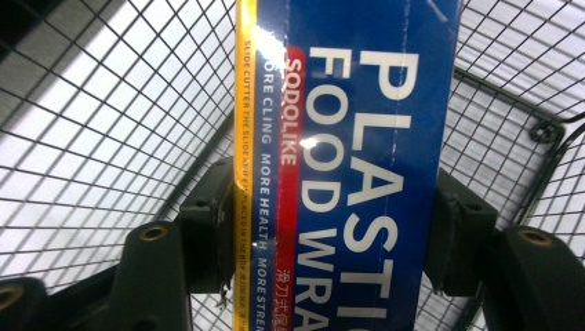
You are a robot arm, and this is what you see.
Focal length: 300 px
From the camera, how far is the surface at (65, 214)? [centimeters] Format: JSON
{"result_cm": 22.2}

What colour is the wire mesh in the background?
Black

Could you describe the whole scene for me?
A mostly blue box with large white lettering is held upright between two black gripper fingers. Behind it is a black wire mesh basket or cage, with a pale surface showing through the mesh and a dark area at the upper left.

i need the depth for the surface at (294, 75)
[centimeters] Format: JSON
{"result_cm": 6.3}

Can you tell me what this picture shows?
A robot's gripper is holding a blue box of plastic food wrap over a black wire mesh basket.

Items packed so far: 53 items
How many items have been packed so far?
53 items

